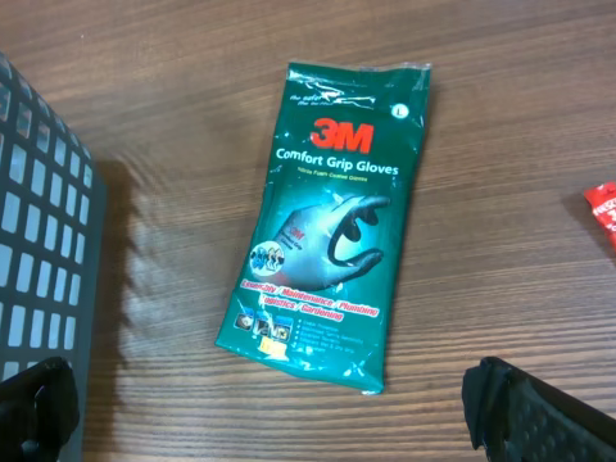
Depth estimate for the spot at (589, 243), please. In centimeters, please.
about 35.6 cm

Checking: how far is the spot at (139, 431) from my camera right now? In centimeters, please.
about 34.7 cm

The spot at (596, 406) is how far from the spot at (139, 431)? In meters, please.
about 0.361 m

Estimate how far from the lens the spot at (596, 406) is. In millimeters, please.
about 320 mm

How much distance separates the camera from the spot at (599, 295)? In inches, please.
about 13.5 in

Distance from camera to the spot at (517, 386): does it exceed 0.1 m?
no

